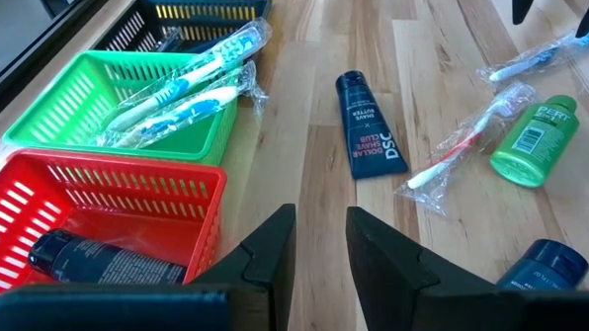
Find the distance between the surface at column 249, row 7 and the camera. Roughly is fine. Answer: Maybe 14 in.
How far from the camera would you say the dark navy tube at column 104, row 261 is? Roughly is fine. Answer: Somewhere near 8 in.
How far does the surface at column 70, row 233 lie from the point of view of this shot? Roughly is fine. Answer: Approximately 8 in.
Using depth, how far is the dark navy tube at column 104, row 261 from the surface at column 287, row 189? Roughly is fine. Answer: Roughly 5 in in a straight line.
